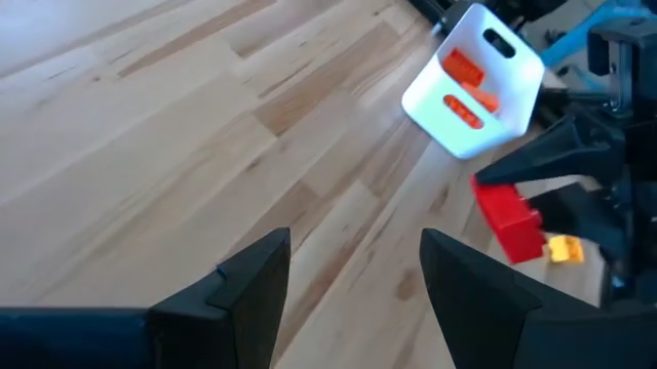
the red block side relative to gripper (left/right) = right
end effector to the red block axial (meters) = 0.107
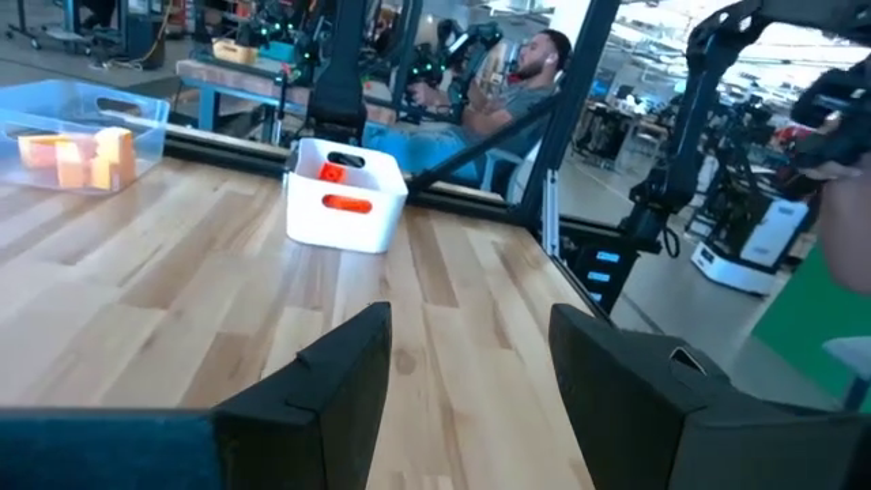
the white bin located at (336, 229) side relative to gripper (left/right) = left
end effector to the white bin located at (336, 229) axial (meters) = 0.404
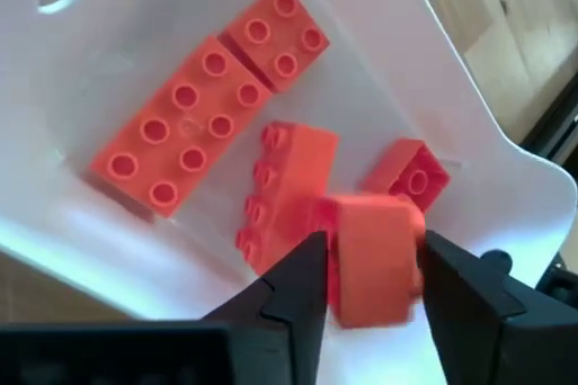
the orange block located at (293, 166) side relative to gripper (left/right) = left
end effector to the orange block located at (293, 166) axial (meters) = 0.043
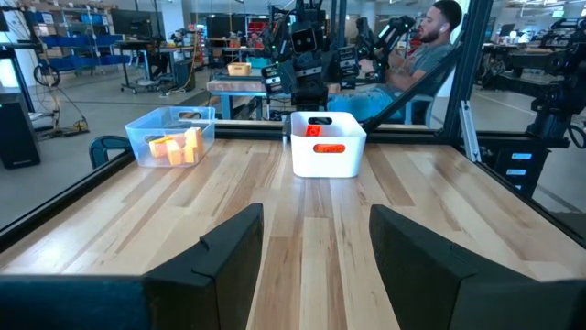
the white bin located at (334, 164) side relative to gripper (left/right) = right
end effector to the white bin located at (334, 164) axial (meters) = 0.424
